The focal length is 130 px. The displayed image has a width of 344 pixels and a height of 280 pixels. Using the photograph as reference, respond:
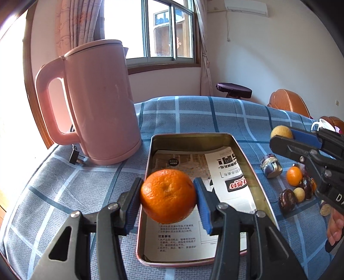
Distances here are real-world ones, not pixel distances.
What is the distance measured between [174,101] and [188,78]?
1.726 metres

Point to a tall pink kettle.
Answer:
(96, 103)

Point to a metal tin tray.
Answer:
[235,204]

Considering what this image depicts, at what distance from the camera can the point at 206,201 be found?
8.1 centimetres

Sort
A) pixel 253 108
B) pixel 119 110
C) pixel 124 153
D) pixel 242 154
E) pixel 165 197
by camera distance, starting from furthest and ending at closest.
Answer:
pixel 253 108, pixel 124 153, pixel 119 110, pixel 242 154, pixel 165 197

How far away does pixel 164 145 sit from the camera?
24.9 centimetres

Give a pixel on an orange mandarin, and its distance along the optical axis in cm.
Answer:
(168, 195), 8.8 cm

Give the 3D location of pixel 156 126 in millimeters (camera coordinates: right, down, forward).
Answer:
(-40, -36, 351)

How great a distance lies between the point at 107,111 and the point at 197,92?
88.89 inches

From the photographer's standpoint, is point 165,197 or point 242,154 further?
point 242,154

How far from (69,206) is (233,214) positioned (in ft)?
0.760

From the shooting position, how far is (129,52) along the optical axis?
3.409 ft

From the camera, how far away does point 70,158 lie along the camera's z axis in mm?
207

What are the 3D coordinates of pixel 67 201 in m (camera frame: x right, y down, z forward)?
(-0.179, 0.102, 0.155)

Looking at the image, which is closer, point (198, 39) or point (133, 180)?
point (133, 180)

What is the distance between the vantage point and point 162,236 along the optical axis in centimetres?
13.0

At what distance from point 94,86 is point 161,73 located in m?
1.362

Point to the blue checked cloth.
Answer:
[193, 114]

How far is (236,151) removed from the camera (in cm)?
21.8

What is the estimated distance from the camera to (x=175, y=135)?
23.9cm

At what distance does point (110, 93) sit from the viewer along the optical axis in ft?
0.645
